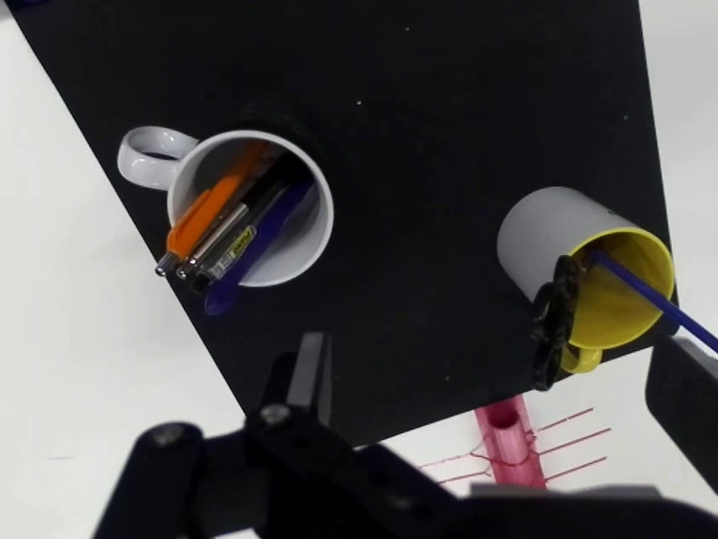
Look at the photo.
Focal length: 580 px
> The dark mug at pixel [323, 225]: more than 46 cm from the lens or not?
No.
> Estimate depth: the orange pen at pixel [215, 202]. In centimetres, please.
Approximately 33 cm.
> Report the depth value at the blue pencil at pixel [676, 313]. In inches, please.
Approximately 14 in.
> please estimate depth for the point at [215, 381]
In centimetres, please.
Approximately 48 cm.
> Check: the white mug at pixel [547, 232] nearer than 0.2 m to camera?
No.
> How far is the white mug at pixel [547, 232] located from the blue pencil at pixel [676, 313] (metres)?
Approximately 0.09 m.
